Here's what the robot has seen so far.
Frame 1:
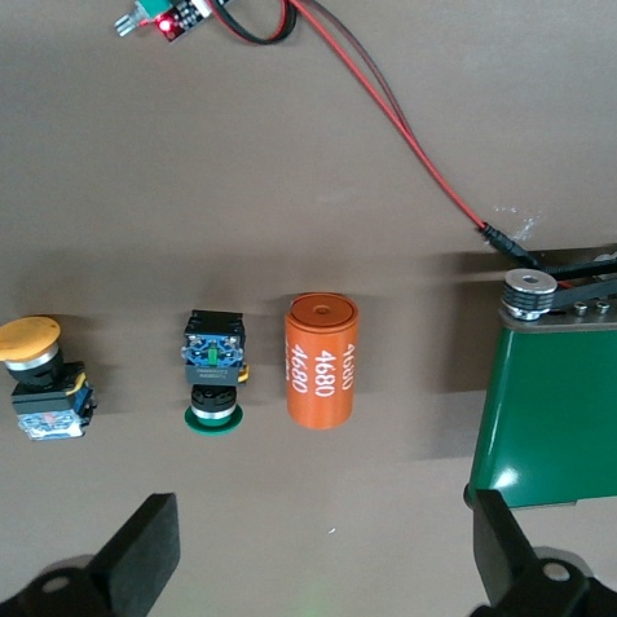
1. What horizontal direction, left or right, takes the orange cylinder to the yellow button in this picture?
Left.
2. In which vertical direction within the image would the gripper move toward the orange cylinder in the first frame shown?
Up.
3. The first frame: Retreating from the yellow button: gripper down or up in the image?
Down.
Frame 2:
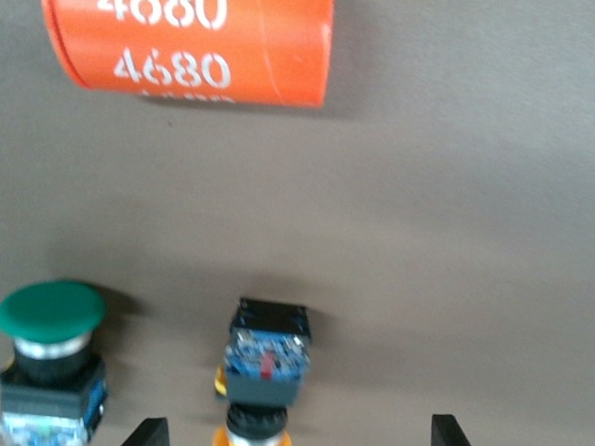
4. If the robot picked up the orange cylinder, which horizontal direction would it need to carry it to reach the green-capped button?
Left.
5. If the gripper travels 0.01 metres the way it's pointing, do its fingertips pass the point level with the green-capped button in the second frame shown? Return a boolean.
False
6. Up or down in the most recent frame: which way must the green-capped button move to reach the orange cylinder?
Up.
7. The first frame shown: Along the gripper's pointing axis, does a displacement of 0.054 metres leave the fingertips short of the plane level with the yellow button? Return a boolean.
True
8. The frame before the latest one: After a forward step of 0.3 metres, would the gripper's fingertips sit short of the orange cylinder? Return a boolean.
False
